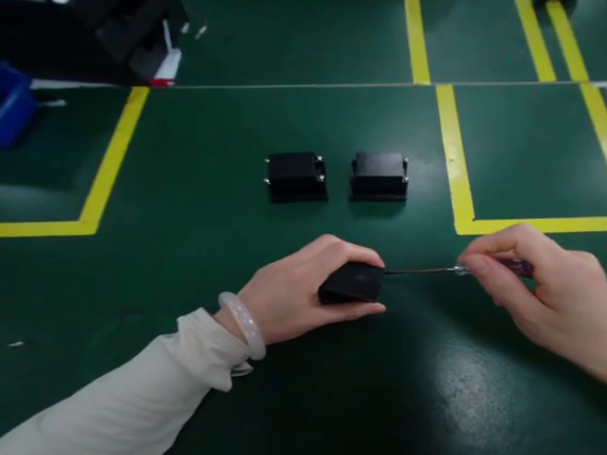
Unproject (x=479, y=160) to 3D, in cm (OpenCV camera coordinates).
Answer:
(55.2, -28.1, 103.1)

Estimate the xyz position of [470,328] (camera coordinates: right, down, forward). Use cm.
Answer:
(13.9, 11.2, 24.7)

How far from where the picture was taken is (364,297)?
25.0cm

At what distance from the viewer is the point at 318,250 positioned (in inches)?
9.96

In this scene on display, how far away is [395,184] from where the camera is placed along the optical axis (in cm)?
34.0

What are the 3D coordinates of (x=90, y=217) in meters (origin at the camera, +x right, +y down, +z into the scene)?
(-0.209, -0.007, 0.402)

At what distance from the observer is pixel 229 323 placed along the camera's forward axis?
233 mm

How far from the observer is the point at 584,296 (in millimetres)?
140

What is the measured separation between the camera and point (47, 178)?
0.457 meters

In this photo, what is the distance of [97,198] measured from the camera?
1.369 feet

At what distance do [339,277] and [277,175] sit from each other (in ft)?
0.512

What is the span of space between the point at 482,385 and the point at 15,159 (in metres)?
0.595

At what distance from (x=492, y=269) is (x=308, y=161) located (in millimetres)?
232

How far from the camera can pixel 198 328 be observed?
235mm

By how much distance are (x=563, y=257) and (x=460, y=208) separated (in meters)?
0.183

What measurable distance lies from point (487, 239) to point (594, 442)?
0.240 meters

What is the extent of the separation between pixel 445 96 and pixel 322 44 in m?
0.212

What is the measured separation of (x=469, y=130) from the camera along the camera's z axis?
1.034m
